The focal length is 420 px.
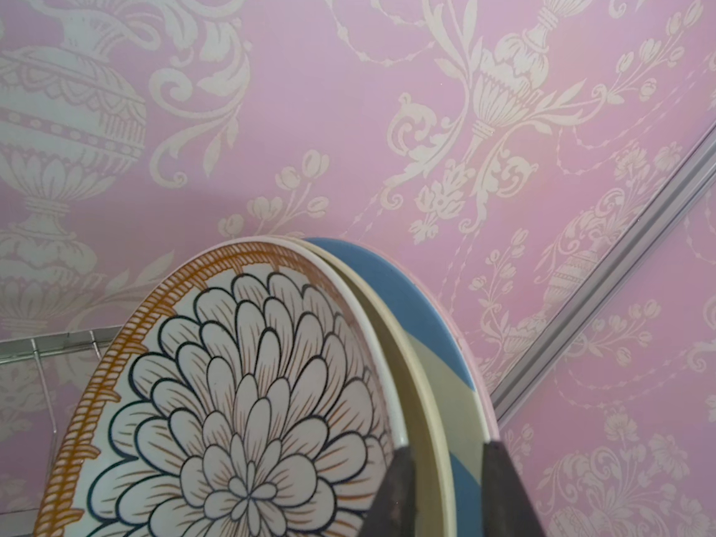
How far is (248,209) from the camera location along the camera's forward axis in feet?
1.201

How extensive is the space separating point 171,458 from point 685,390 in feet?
1.818

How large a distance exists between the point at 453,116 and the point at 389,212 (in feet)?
0.342

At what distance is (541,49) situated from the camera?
330mm

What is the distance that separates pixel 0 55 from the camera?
269 millimetres

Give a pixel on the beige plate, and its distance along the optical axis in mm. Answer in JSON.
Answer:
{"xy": [437, 484], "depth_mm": 109}

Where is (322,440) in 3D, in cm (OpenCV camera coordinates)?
(-1.1, 6.2, 17.7)

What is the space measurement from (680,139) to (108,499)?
604mm

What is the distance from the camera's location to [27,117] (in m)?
0.291

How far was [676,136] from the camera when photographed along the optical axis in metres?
0.435

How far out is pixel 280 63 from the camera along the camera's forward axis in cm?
29.8

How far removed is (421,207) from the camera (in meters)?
0.408

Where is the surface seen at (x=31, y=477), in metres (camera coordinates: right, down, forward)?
(-0.295, 0.179, 0.488)

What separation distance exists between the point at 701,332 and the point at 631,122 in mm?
269

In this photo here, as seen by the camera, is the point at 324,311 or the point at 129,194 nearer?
the point at 324,311

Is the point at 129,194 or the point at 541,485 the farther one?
the point at 541,485

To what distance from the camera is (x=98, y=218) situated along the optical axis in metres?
0.343

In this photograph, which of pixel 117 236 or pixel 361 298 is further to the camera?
pixel 117 236
